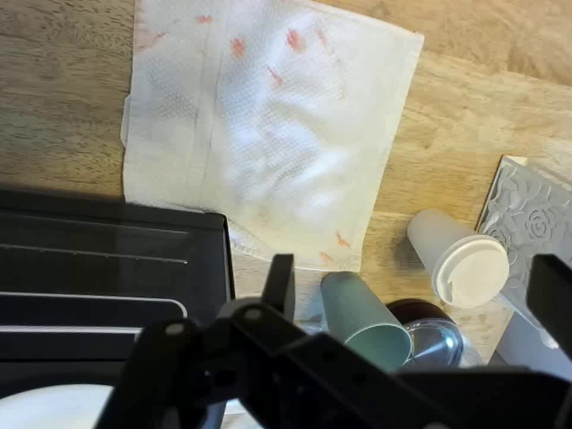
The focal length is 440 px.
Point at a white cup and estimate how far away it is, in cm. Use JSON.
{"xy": [464, 258], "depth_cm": 45.9}
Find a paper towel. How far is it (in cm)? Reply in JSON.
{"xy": [271, 78], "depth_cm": 41.9}
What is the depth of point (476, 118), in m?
0.506
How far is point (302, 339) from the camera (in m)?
0.098
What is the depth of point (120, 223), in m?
0.402
